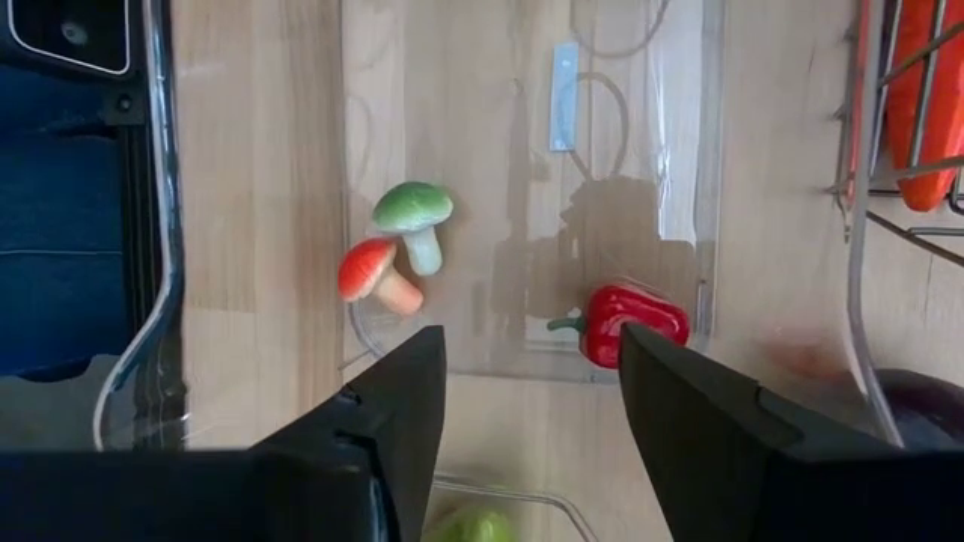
How far forward until the jaws are level with the small red pepper in mm? Answer: 51 millimetres
left or right of the jaws: the small red pepper Answer: Right
